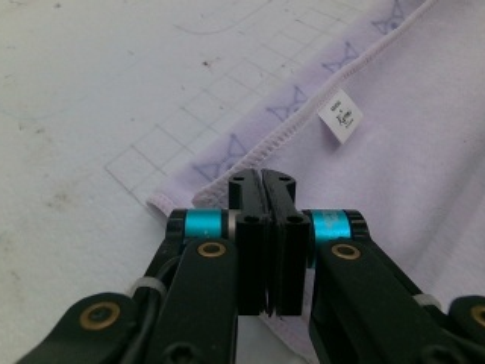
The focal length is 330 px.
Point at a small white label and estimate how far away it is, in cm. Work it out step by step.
Position in the image: (340, 116)
Endpoints: (329, 102), (354, 131)
Span in pixels = sqrt((354 - 329)^2 + (131 - 102)^2) = 38 px
Actual span: about 2.1 cm
Distance = focal length * actual span / span in pixels = 330 * 2.1 / 38 = 18.2 cm
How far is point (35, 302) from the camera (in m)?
0.14
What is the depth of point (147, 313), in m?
0.06
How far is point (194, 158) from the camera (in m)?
0.18
